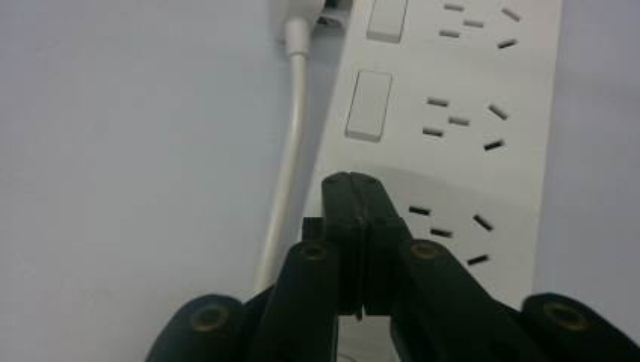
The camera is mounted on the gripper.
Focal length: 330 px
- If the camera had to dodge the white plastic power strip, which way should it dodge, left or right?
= left
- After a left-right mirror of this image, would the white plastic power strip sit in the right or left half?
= left
